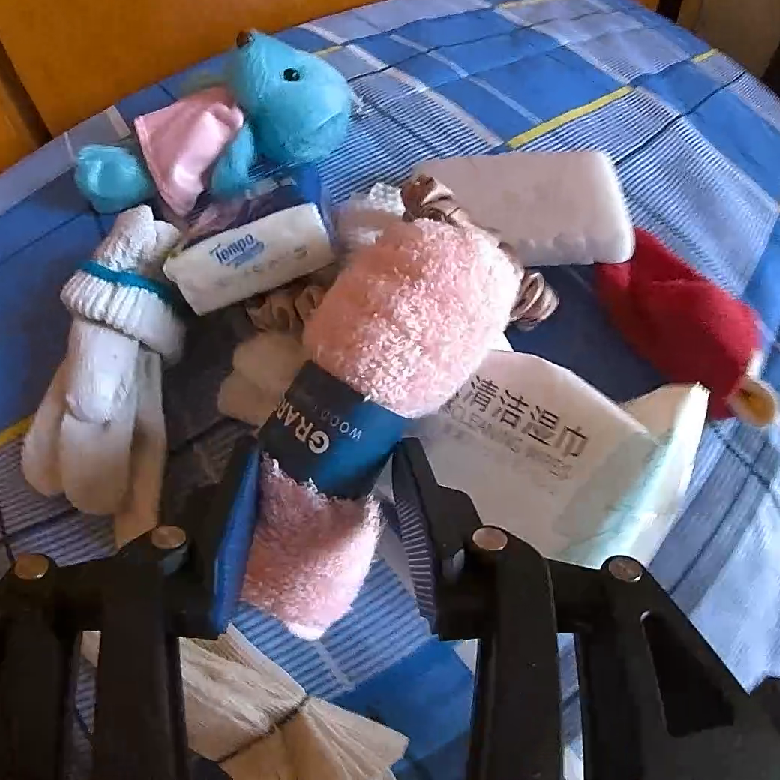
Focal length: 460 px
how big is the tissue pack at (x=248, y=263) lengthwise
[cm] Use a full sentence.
The overall length of the tissue pack at (x=248, y=263) works out to 5.7 cm.

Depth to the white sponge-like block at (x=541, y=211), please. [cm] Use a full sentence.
The estimated depth of the white sponge-like block at (x=541, y=211) from the camera is 17.2 cm.

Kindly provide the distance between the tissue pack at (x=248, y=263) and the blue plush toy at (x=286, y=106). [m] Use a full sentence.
Measured point to point, the tissue pack at (x=248, y=263) and the blue plush toy at (x=286, y=106) are 0.097 m apart.

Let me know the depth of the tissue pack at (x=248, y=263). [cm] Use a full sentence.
Measured from the camera, the tissue pack at (x=248, y=263) is 14.9 cm away.

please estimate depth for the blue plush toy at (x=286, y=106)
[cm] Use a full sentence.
The camera sees the blue plush toy at (x=286, y=106) at a depth of 19.8 cm.

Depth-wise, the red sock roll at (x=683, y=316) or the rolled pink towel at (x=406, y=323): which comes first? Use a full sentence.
In the comparison between the red sock roll at (x=683, y=316) and the rolled pink towel at (x=406, y=323), the closer to the camera is the rolled pink towel.

